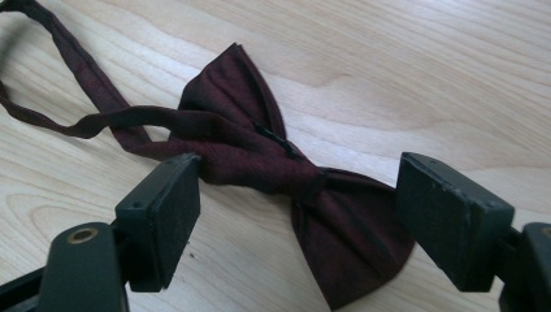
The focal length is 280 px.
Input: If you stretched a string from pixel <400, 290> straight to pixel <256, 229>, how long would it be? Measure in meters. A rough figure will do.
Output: Somewhere around 0.07 meters.
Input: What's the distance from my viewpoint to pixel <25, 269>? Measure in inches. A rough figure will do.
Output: Depth: 5 inches.
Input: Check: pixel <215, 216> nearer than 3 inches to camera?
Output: no
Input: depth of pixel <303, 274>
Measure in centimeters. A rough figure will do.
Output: About 13 centimeters from the camera.
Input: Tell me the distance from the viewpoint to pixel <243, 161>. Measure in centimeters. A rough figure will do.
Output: The depth is 10 centimeters.
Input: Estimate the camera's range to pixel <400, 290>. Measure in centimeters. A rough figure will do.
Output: It's 12 centimeters away.
